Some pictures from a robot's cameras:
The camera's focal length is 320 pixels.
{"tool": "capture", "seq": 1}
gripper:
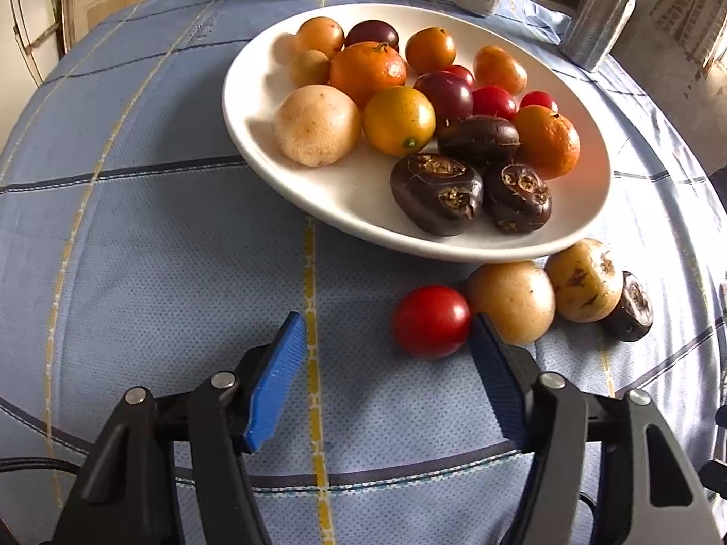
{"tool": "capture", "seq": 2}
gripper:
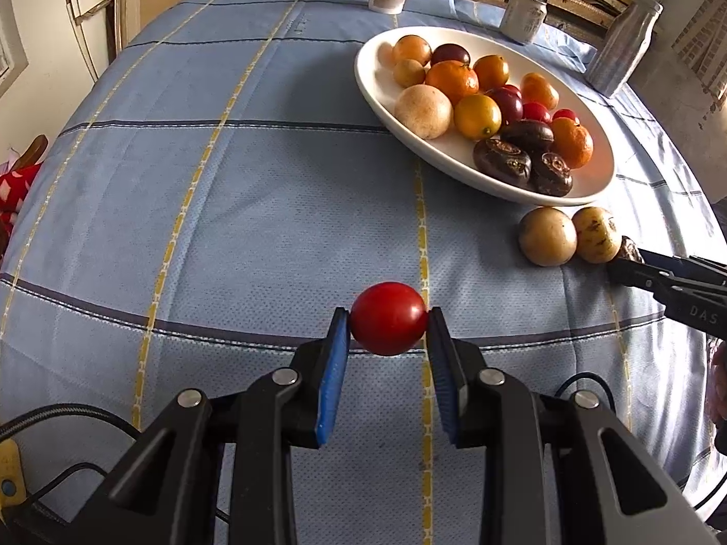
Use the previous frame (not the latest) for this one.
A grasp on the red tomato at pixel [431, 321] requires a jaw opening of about 29mm.
